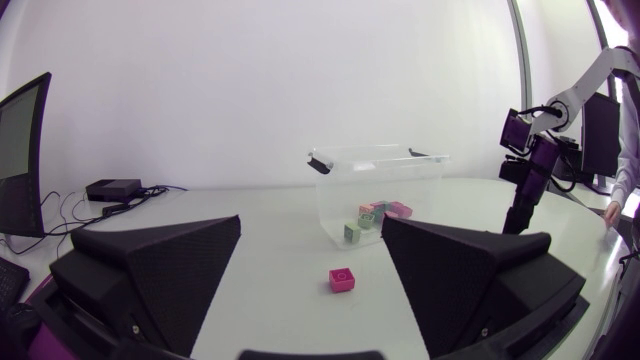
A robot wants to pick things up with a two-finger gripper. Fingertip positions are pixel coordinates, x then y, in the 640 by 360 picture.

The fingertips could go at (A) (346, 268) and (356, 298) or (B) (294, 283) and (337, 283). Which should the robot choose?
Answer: A

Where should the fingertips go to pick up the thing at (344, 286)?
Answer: [[323, 286], [357, 280]]

